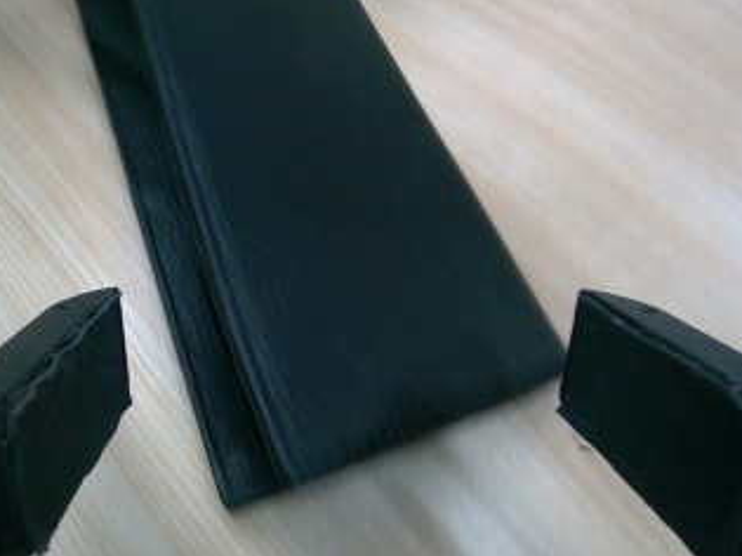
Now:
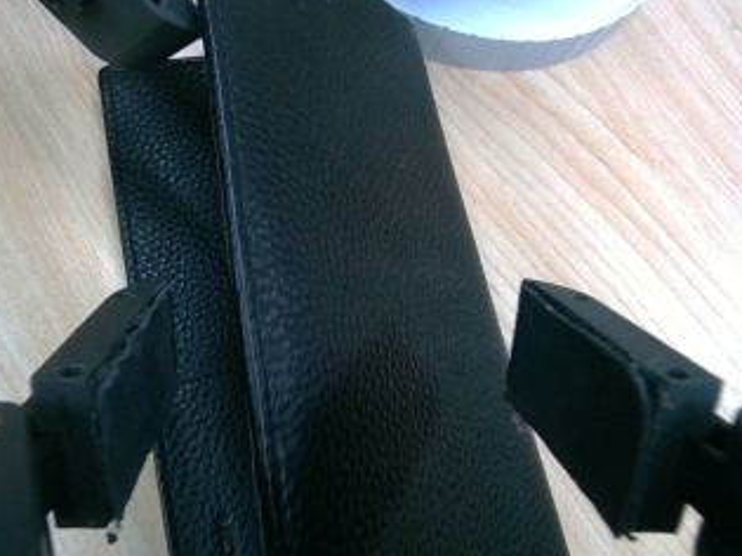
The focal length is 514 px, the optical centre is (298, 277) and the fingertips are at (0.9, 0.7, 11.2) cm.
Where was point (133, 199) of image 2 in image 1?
[114, 77]
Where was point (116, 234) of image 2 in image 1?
[106, 115]
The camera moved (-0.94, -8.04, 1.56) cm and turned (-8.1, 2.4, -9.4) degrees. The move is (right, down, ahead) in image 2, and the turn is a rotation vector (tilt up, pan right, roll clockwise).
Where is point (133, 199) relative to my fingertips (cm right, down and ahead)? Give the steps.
Match in image 1: (114, 77)
Lens distortion: small
Corrected for the turn = (114, 77) rotated by (8.1, -2.4, 9.4) degrees = (120, -49)
Shift in y = -49 − 199 = -248 px
Pixels from centre = -49 − 277 = -326 px
Depth = (focal length × move down − pixels from centre × move ahead) / shift = (514 × (-8.04) − (-326) × 1.56) / (-248) = (-4132.56 − (-508.56)) / (-248) = -3624 / (-248) = 14.6 cm
Right of the camera = (x − centre x) × depth / focal length = (133 − 298) × 14.6 / 514 = -4.7 cm
Down from the camera = (y − centre y) × depth / focal length = (199 − 277) × 14.6 / 514 = -2.2 cm
Offset = (right, down, depth) − fingertips = (-4.7, -2.2, 14.6) − (0.9, 0.7, 11.2) = (-5.6, -2.9, 3.4) cm
Is that point where the fingertips would close? no
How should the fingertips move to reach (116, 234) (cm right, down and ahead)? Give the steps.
Match in image 1: (106, 115)
Lens distortion: small
Corrected for the turn = (106, 115) rotated by (8.1, -2.4, 9.4) degrees = (106, -7)
Shift in y = -7 − 234 = -241 px
Pixels from centre = -7 − 277 = -284 px
Depth = (focal length × move down − pixels from centre × move ahead) / shift = (514 × (-8.04) − (-284) × 1.56) / (-241) = (-4132.56 − (-443.04)) / (-241) = -3689.52 / (-241) = 15.3 cm
Right of the camera = (x − centre x) × depth / focal length = (116 − 298) × 15.3 / 514 = -5.4 cm
Down from the camera = (y − centre y) × depth / focal length = (234 − 277) × 15.3 / 514 = -1.3 cm
Offset = (right, down, depth) − fingertips = (-5.4, -1.3, 15.3) − (0.9, 0.7, 11.2) = (-6.3, -2.0, 4.1) cm
Is that point where the fingertips would close? no
